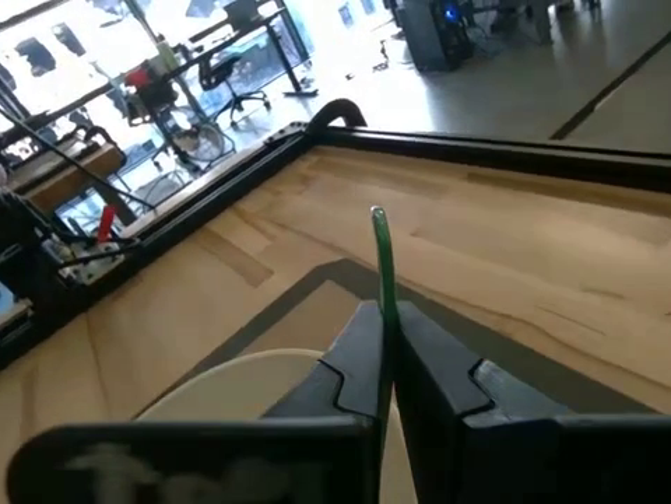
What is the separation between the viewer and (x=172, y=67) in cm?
372.9

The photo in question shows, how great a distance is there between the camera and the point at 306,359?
186 millimetres

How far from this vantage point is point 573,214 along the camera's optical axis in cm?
29.2

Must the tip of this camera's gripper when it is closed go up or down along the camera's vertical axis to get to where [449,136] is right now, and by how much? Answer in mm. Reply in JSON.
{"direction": "up", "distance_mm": 126}

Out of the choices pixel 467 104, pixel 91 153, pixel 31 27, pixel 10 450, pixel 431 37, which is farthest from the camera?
pixel 31 27

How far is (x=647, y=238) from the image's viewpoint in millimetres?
249

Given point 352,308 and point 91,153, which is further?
point 91,153

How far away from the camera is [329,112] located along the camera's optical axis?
594 millimetres

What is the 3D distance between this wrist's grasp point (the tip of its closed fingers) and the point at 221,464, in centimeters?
7.8

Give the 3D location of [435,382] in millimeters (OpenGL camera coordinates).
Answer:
(15, -20, -68)

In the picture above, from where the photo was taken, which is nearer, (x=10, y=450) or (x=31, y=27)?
(x=10, y=450)

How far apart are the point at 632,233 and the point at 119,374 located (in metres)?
0.390

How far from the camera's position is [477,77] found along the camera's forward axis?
2846 millimetres

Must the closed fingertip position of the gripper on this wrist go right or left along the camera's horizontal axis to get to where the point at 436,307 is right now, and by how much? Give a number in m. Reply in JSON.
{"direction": "right", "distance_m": 0.049}

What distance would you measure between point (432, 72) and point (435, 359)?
3.524m

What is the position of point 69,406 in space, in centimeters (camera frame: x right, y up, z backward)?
(-21.7, -12.6, -37.6)

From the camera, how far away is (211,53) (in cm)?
383.1

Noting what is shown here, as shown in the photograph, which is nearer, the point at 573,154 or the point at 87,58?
the point at 573,154

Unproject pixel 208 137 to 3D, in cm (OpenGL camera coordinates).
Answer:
(-99.1, 89.7, -358.8)

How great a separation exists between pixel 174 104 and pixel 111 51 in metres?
0.851

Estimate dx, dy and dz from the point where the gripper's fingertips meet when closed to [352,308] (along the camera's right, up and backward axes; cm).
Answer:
(-0.2, -2.2, -20.8)

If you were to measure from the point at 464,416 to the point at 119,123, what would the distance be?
13.895ft

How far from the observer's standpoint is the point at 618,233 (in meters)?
0.262

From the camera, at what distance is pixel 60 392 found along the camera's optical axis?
397 mm

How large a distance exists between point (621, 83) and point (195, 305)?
2.335 meters

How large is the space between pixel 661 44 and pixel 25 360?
9.235 ft

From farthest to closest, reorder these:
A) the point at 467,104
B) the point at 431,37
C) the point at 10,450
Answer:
the point at 431,37
the point at 467,104
the point at 10,450
